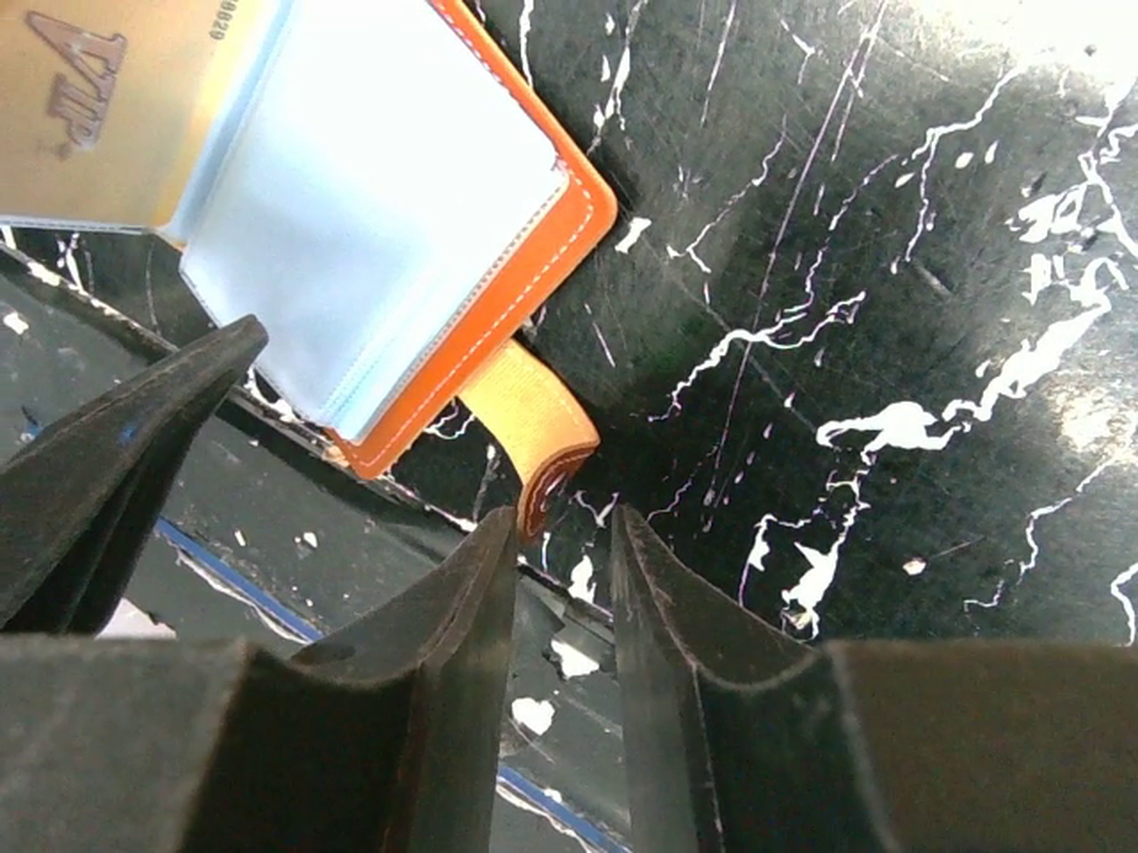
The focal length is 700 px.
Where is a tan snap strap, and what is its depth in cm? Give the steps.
Position in the image: (523, 427)
Edges: (503, 447), (582, 410)
Size in pixels = √((582 − 503)² + (447 − 410)²) = 87 px
True size ≈ 2.1 cm
Depth = focal length × true size / size in pixels = 700 × 2.1 / 87 = 16.9 cm
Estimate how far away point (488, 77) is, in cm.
13.1
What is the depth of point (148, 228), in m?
0.175
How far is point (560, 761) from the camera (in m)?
0.213
